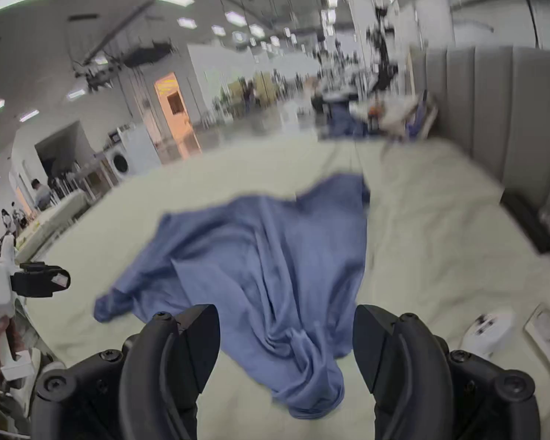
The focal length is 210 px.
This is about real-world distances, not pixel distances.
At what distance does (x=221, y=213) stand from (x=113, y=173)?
3777mm

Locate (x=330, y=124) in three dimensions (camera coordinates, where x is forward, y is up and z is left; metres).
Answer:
(0.904, 0.448, -0.257)

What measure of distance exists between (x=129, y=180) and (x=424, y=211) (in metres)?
1.66

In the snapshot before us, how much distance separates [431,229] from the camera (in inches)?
11.73

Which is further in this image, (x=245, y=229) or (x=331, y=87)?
(x=331, y=87)

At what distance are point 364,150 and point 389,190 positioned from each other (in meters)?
0.27

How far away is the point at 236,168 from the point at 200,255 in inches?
17.85

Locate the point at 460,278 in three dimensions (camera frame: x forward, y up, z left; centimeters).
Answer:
(21.2, -8.4, -26.1)

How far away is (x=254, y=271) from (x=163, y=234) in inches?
12.32

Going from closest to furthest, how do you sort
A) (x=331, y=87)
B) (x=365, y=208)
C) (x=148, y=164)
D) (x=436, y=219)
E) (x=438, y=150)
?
(x=436, y=219)
(x=365, y=208)
(x=438, y=150)
(x=148, y=164)
(x=331, y=87)

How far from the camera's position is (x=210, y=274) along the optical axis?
326 mm

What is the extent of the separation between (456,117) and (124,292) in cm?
100.1

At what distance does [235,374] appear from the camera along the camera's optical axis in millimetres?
208

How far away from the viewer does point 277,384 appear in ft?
0.61

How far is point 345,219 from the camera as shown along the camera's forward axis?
0.36m

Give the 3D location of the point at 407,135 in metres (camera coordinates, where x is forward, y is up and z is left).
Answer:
(0.621, 0.308, -0.476)

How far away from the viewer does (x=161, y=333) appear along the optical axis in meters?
0.07

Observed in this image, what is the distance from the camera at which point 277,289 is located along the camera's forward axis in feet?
0.92

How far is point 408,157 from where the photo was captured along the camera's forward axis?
1.705 feet

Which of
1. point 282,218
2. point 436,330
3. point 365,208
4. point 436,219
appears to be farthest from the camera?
point 282,218

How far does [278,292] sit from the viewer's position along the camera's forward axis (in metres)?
0.28

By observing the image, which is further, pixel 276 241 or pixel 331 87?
pixel 331 87
